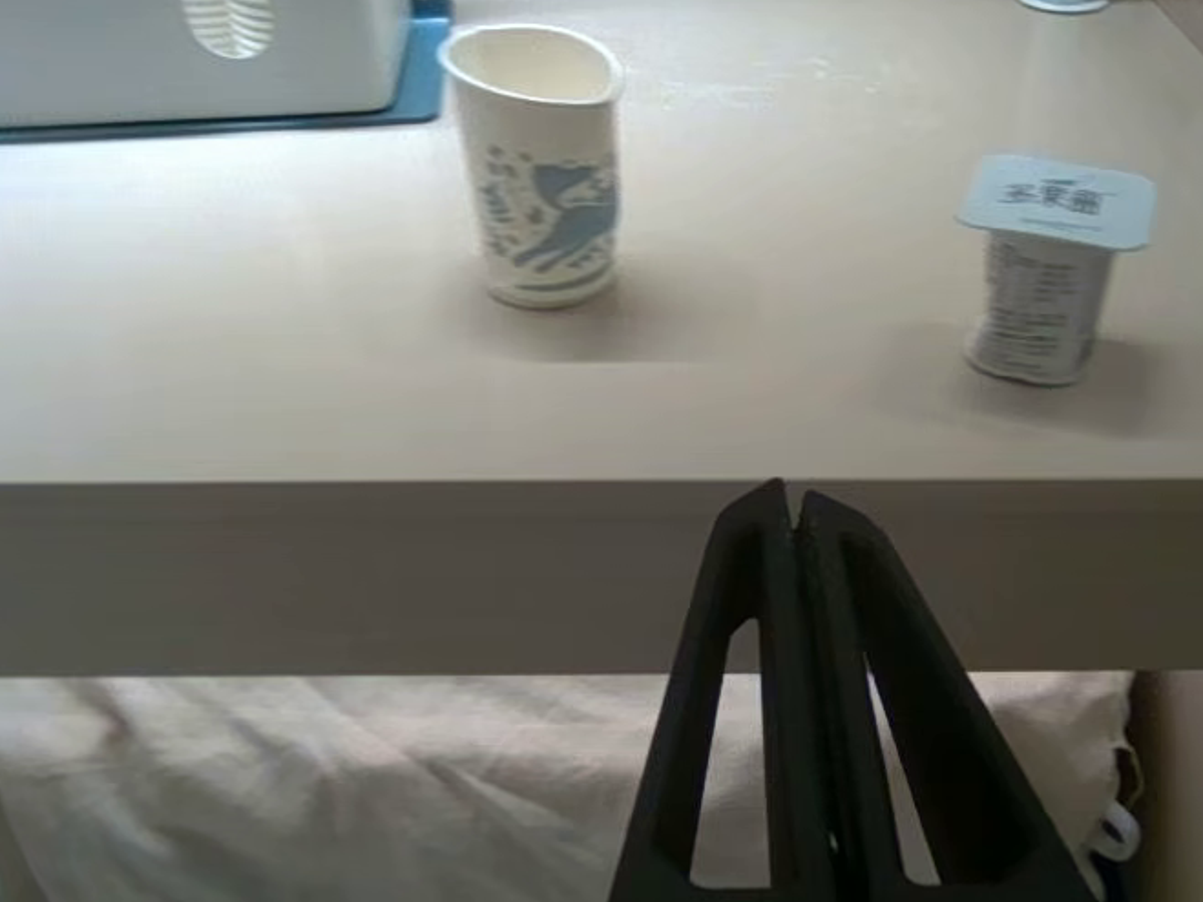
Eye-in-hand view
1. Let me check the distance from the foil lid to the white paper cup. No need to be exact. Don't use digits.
Eighteen centimetres.
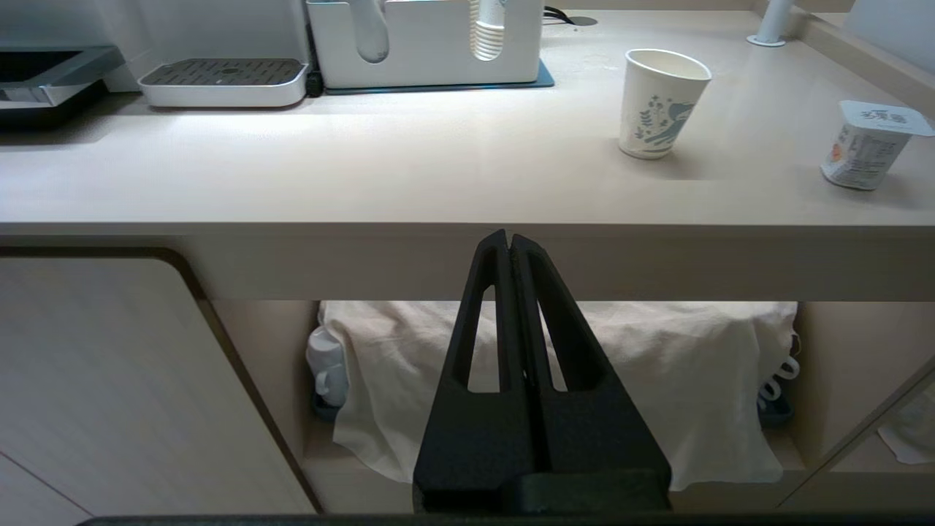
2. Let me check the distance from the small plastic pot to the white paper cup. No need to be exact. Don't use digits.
Eighteen centimetres.
